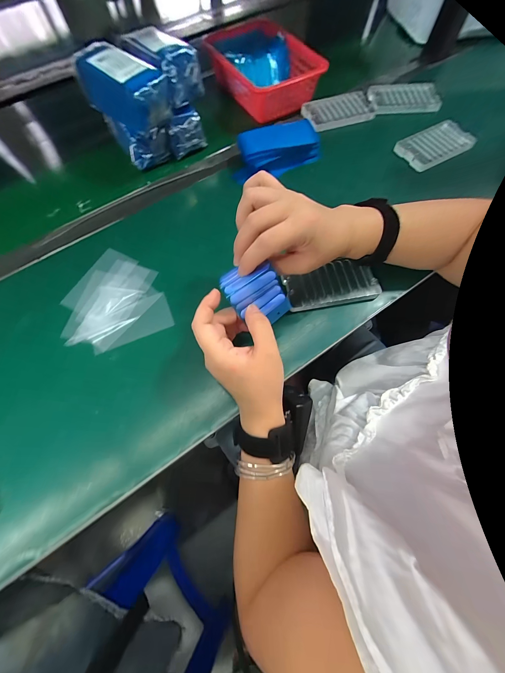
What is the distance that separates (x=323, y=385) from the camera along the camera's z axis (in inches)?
17.08

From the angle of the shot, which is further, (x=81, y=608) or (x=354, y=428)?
(x=81, y=608)

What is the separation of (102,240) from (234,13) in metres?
0.849

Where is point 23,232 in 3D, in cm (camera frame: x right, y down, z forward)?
(-42.5, -19.3, 47.4)

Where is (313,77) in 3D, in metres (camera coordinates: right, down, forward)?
(0.117, -0.493, 0.486)

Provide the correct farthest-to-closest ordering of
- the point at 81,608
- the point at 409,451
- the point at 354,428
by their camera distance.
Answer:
the point at 81,608
the point at 354,428
the point at 409,451

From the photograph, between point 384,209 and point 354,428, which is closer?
point 354,428

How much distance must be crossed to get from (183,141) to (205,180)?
0.264 ft

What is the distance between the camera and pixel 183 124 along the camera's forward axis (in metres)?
0.427

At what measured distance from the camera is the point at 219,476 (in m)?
0.951

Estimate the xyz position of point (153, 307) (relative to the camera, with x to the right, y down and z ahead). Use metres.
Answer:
(-0.134, -0.039, 0.345)

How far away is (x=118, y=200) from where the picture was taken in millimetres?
410

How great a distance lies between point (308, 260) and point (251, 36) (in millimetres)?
649

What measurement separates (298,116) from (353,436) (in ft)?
1.996

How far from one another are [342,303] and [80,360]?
346mm

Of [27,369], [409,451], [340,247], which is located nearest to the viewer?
[409,451]

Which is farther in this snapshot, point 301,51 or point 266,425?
point 301,51

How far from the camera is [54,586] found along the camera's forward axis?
414mm

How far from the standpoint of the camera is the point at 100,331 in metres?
0.332

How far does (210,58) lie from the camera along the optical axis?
1.701 feet

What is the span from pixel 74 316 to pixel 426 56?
35.30 inches

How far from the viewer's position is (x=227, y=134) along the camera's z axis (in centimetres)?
48.4

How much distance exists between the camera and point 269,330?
9.70 inches
